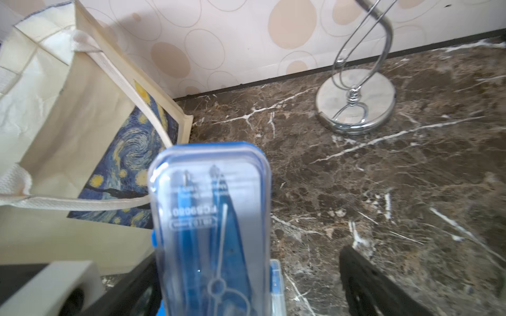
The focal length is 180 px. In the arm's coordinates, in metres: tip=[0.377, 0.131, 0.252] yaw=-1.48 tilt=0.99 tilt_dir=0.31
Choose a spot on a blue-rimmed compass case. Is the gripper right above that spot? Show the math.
Blue-rimmed compass case: pixel (209, 181)
Where the gripper would land: (298, 259)
Error right in the picture ~ -0.003 m
Error up in the picture ~ 0.024 m
Picture right, in the arm's axes = (cos(yaw), sin(yaw)) = (cos(-1.48), sin(-1.48)) = (0.091, -0.996)
Picture up, in the arm's axes = (-sin(yaw), cos(yaw)) = (0.996, 0.091)
Move = error right * picture right + error up * picture up = -0.003 * (0.091, -0.996) + 0.024 * (0.996, 0.091) = (0.024, 0.005) m
New position = tip + move = (0.377, 0.131) + (0.024, 0.005) = (0.401, 0.136) m
Length of the move = sqrt(0.024**2 + 0.005**2) = 0.025 m
Lined up (within 0.02 m)? 0.025 >= 0.02, so no
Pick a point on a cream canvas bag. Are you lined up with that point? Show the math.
Cream canvas bag: pixel (69, 77)
Where the gripper would land: (298, 259)
Error right in the picture ~ -0.201 m
Error up in the picture ~ 0.163 m
Picture right, in the arm's axes = (cos(yaw), sin(yaw)) = (cos(-1.48), sin(-1.48)) = (0.091, -0.996)
Picture up, in the arm's axes = (-sin(yaw), cos(yaw)) = (0.996, 0.091)
Move = error right * picture right + error up * picture up = -0.201 * (0.091, -0.996) + 0.163 * (0.996, 0.091) = (0.144, 0.215) m
New position = tip + move = (0.377, 0.131) + (0.144, 0.215) = (0.521, 0.346) m
Length of the move = sqrt(0.144**2 + 0.215**2) = 0.259 m
Lined up (within 0.02 m)? 0.259 >= 0.02, so no
